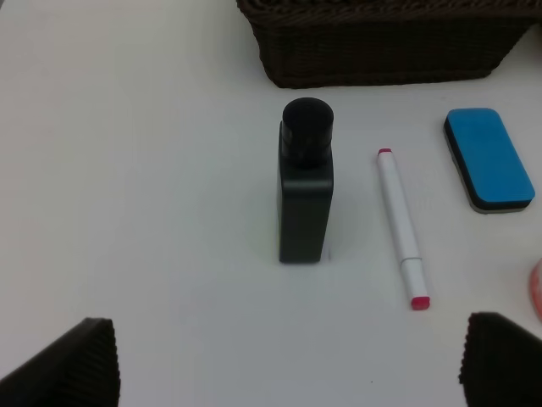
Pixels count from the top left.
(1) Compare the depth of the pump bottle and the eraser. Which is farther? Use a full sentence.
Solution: Of the pump bottle and the eraser, the more distant from the viewpoint is the eraser.
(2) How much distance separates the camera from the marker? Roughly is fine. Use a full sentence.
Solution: Looking through the camera, the marker is about 17 in away.
